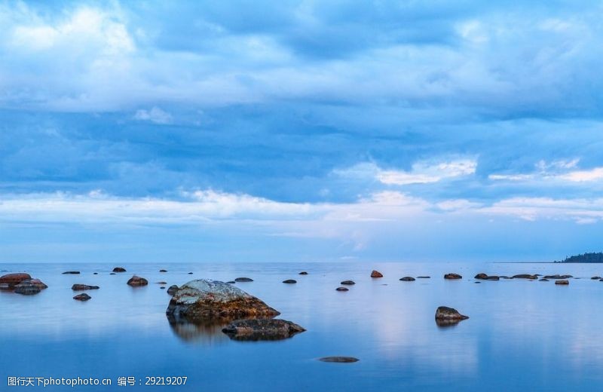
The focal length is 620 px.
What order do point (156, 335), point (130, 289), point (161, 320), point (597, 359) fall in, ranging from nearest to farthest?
1. point (597, 359)
2. point (156, 335)
3. point (161, 320)
4. point (130, 289)

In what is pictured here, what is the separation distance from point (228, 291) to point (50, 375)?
1806 centimetres

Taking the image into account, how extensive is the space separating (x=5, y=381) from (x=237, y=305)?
18909 mm

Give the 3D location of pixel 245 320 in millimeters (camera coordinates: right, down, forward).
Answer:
(-2773, 6123, 30672)

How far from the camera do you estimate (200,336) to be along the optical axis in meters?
29.3

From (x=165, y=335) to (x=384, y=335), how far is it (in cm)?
1091

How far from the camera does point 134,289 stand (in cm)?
7131

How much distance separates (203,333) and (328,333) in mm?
6283

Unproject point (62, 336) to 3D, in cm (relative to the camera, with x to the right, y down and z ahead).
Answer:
(-1164, 686, 3031)

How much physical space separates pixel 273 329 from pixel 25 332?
1307 cm

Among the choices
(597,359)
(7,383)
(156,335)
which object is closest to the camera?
(7,383)

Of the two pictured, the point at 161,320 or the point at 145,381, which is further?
the point at 161,320

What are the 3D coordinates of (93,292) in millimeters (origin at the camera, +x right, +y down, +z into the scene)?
(-21835, 10184, 65312)

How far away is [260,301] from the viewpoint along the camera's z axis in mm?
38531

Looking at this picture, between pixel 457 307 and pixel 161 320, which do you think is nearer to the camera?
pixel 161 320

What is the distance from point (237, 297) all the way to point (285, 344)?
1151 centimetres

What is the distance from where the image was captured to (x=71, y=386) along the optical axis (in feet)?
62.8

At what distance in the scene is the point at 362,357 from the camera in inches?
941

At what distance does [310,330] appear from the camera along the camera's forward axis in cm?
3262

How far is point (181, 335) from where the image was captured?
3017cm

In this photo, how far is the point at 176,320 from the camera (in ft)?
121

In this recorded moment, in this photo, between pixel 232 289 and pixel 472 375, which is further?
pixel 232 289

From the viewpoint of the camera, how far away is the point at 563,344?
28.6 meters
